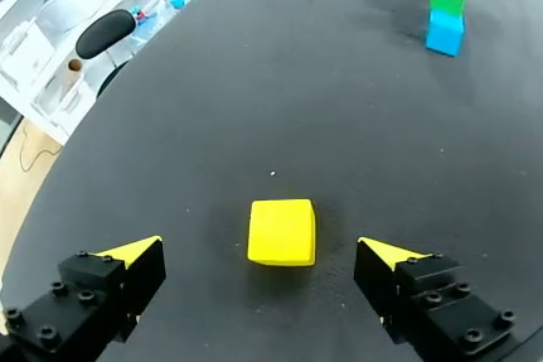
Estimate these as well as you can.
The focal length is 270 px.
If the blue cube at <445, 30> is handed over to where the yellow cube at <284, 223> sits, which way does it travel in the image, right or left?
left
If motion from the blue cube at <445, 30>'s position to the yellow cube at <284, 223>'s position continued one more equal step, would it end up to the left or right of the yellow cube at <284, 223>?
left
